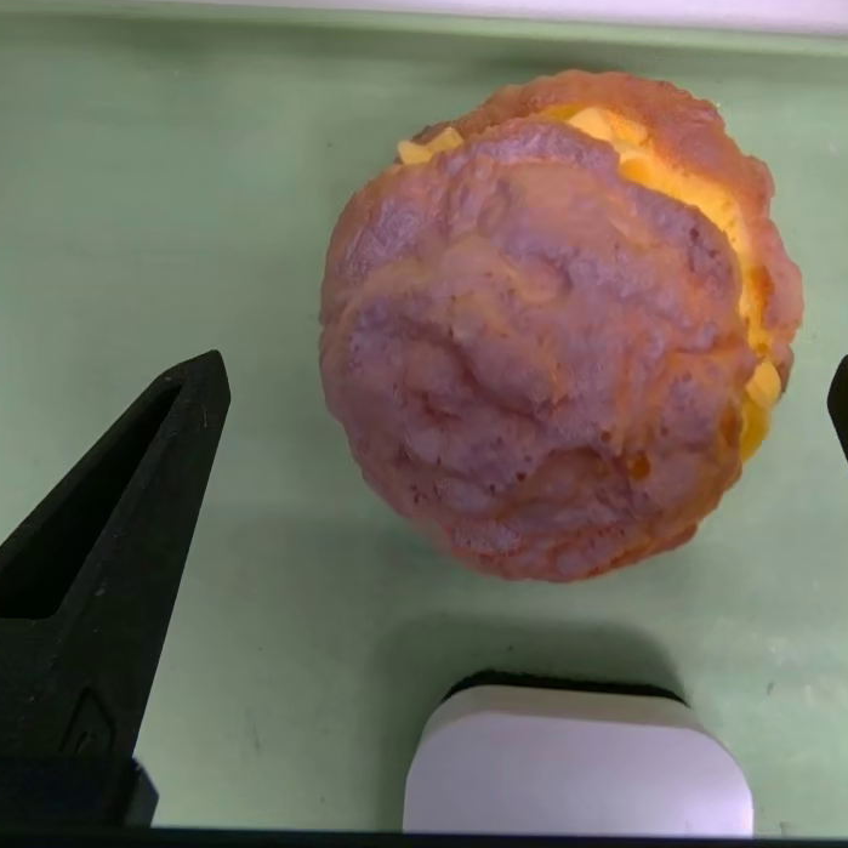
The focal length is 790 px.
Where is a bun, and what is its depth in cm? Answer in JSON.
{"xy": [555, 326], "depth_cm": 9.1}
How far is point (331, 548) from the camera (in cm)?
15.8
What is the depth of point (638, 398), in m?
0.096
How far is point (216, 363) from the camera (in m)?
0.112
